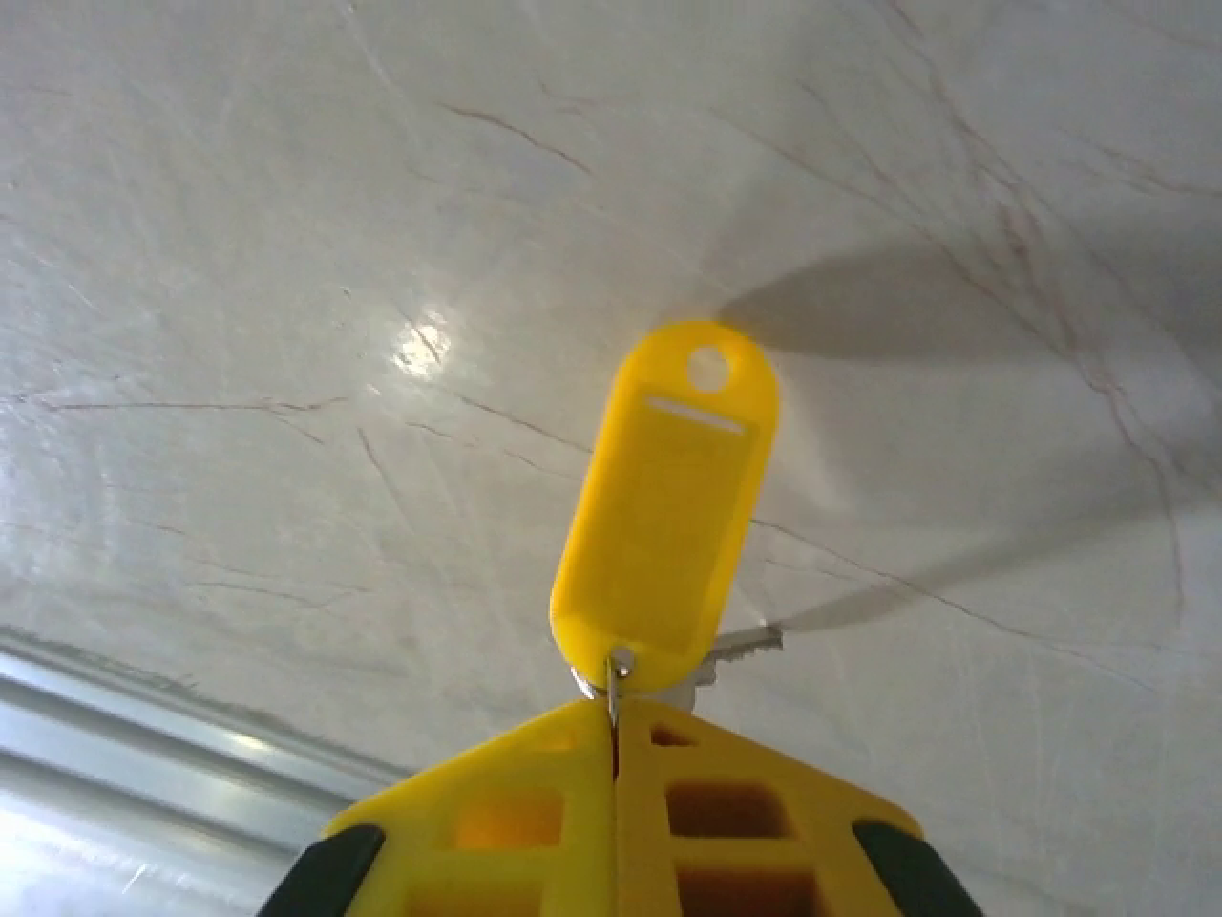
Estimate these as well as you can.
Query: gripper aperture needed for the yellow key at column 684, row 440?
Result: A gripper closing on the yellow key at column 684, row 440 needs an opening of about 0.022 m.
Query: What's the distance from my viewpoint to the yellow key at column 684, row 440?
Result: The z-distance from the camera to the yellow key at column 684, row 440 is 0.096 m.
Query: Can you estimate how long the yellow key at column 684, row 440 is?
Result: The estimated length of the yellow key at column 684, row 440 is 0.044 m.
